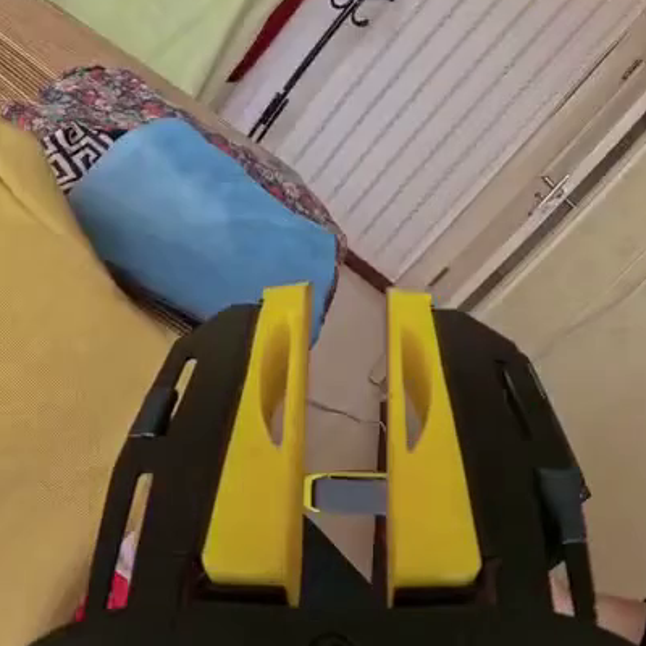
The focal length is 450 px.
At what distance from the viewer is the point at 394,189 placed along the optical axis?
232.0 centimetres

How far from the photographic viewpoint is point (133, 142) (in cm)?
50.8

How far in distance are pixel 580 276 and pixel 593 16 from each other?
64.17 inches

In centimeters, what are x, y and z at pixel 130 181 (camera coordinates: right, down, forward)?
(-22.3, -15.9, 48.3)

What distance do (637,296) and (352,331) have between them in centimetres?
148.6

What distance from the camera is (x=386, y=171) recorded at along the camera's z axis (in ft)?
7.459

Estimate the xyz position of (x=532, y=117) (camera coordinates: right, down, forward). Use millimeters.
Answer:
(1062, -1049, 2023)

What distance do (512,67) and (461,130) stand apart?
0.422 m

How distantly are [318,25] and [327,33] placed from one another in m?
0.103

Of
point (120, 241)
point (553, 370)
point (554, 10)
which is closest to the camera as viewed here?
point (120, 241)

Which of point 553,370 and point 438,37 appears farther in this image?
point 438,37

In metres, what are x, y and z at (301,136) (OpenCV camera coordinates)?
(-0.120, -0.949, 2.207)

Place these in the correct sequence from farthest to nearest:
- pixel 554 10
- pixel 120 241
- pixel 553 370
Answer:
pixel 554 10
pixel 553 370
pixel 120 241

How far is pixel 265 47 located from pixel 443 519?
7.697 feet

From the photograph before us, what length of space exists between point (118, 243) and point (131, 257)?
2.2 centimetres

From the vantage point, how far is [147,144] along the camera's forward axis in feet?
1.714

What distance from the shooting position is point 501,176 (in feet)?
7.089

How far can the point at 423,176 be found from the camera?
226.4cm

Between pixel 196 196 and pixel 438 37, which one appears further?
pixel 438 37

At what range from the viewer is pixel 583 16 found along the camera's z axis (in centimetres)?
172.1

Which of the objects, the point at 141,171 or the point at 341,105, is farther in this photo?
the point at 341,105

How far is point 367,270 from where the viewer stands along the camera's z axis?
267.2cm

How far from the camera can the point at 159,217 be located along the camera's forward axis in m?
0.487
